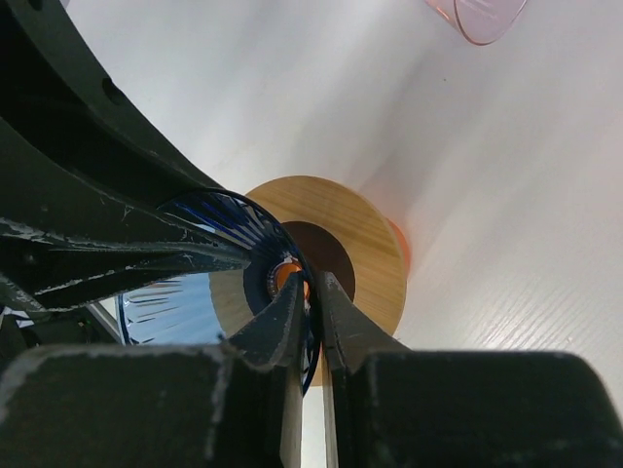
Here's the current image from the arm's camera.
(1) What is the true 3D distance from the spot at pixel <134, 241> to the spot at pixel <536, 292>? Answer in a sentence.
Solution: The estimated distance from the spot at pixel <536, 292> to the spot at pixel <134, 241> is 29 cm.
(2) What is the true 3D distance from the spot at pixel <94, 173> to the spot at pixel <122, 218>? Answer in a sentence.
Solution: The estimated distance from the spot at pixel <122, 218> to the spot at pixel <94, 173> is 3 cm.
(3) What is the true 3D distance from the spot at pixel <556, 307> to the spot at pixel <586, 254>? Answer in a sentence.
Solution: The estimated distance from the spot at pixel <586, 254> to the spot at pixel <556, 307> is 5 cm.
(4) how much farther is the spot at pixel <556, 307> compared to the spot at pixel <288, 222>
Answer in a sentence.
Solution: From the viewpoint, the spot at pixel <556, 307> is farther than the spot at pixel <288, 222> by approximately 7 cm.
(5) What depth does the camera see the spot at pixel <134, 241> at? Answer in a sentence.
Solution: Looking through the camera, the spot at pixel <134, 241> is about 12 cm away.
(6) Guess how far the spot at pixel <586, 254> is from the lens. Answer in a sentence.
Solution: The spot at pixel <586, 254> lies at roughly 28 cm from the camera.
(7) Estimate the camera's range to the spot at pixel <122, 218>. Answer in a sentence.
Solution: The spot at pixel <122, 218> appears at a camera distance of 11 cm.
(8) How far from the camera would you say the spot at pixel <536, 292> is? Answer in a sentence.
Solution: Relative to the camera, the spot at pixel <536, 292> sits at a depth of 30 cm.
